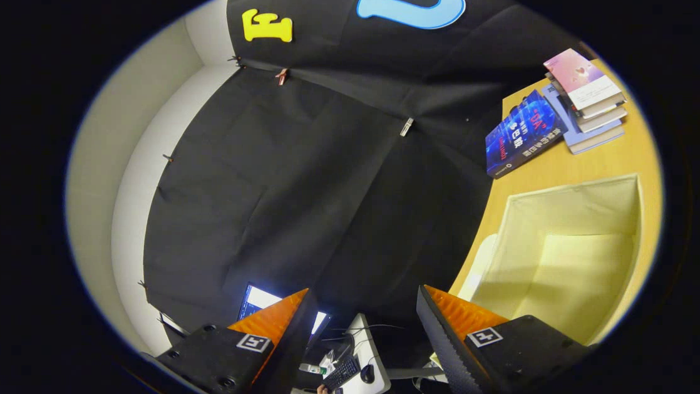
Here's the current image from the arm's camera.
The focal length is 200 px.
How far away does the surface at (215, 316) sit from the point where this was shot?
671mm
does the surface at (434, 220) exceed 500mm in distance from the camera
yes
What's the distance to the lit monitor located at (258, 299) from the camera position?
667mm
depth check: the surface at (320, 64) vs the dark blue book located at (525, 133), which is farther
the surface at (320, 64)
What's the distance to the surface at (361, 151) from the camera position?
917mm
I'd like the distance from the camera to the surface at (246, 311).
643mm
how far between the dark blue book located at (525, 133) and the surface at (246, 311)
1144mm
